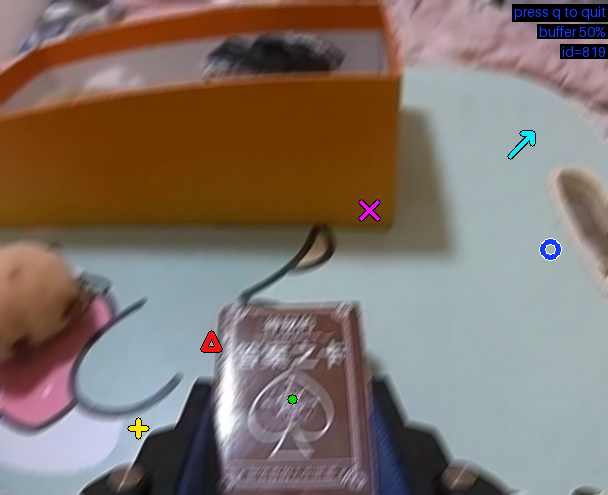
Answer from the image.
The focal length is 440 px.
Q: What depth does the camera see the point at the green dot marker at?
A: 10.5 centimetres
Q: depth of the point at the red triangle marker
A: 14.8 centimetres
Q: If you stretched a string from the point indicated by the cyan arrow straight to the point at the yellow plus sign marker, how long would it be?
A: 26.0 centimetres
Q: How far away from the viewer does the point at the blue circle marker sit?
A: 16.9 centimetres
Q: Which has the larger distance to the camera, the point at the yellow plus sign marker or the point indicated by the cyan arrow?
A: The point indicated by the cyan arrow
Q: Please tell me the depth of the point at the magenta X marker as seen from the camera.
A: 17.8 centimetres
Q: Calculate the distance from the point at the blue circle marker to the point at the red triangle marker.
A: 14.3 centimetres
